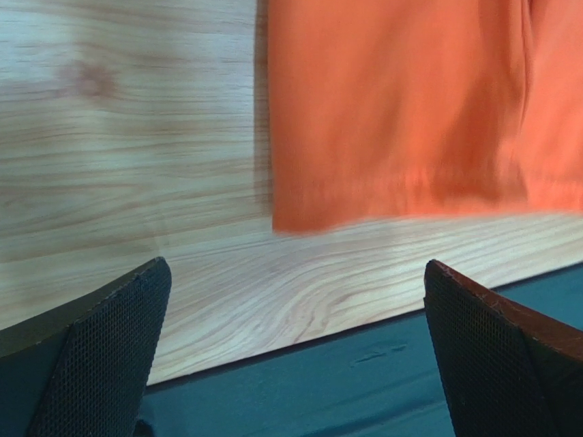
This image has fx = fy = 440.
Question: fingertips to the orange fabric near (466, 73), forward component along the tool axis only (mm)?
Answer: Something like 80 mm.

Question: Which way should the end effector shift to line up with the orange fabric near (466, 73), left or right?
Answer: Right.

